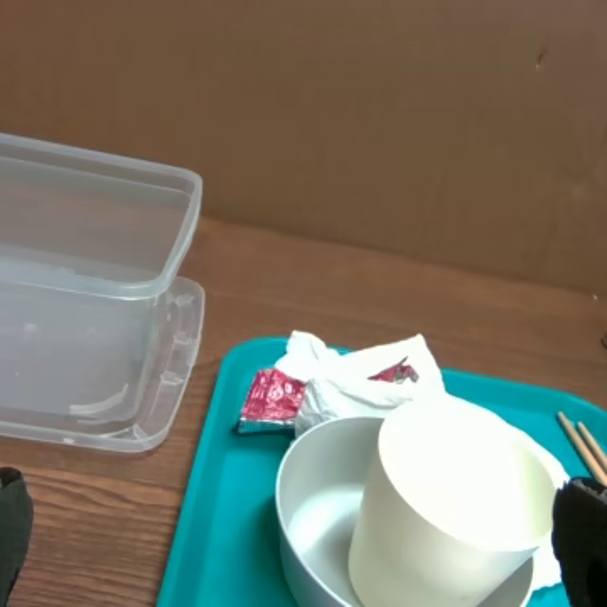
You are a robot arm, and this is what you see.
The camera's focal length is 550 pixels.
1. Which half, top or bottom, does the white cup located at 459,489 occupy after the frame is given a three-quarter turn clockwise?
Top.
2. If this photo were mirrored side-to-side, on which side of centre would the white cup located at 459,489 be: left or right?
Left.
